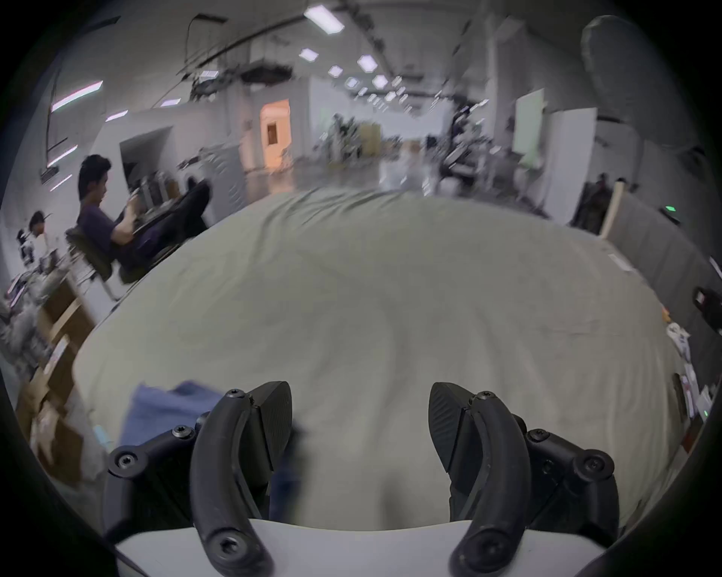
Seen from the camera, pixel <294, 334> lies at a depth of 28.8 centimeters.
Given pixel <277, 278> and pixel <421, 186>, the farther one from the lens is pixel <421, 186>.
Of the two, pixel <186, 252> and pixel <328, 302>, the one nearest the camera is pixel <328, 302>.
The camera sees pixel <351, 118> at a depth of 538.2 centimeters.
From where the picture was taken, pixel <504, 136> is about 356.3 centimeters away.
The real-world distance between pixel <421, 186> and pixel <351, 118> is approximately 438.3 centimeters.
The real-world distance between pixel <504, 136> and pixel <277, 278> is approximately 610.5 centimeters.
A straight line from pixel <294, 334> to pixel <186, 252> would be 48.7 centimeters long.
